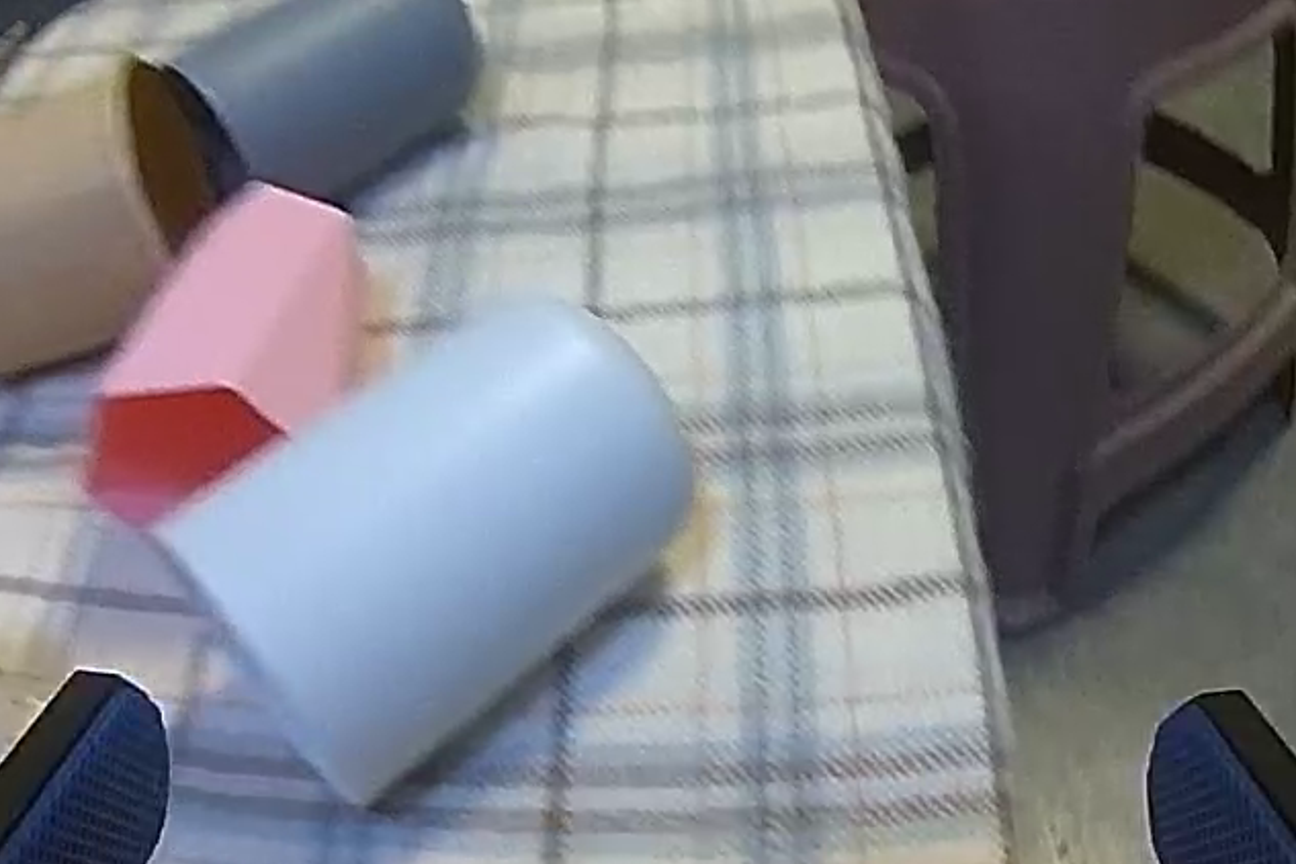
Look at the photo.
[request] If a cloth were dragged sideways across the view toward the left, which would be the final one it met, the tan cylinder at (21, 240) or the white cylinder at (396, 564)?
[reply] the tan cylinder
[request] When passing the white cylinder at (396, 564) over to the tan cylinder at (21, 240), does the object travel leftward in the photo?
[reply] yes
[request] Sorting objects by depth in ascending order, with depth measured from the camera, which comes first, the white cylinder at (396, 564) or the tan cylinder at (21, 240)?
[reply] the white cylinder
